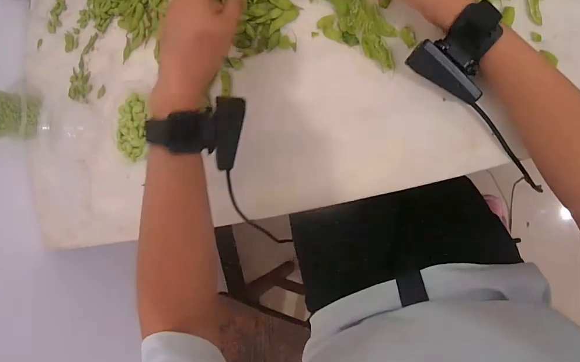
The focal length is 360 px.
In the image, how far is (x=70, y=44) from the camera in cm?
56.3

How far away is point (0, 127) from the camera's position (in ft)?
1.653

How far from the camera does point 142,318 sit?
0.992ft

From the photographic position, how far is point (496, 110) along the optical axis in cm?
27.7

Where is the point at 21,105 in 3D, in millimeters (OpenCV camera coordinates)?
(-515, -134, 532)

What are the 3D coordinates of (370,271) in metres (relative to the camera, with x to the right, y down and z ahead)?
(0.100, 0.115, 0.437)

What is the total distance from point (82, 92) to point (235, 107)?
1.267 feet

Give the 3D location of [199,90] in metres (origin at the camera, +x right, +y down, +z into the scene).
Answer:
(-0.083, -0.081, 0.310)

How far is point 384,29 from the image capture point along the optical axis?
33.2 centimetres

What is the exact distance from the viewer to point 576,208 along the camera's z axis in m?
0.232

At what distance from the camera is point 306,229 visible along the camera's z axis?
1.617ft

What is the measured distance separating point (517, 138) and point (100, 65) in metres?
0.601

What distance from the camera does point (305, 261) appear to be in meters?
0.497

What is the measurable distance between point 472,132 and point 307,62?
0.187 metres

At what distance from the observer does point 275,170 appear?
405mm
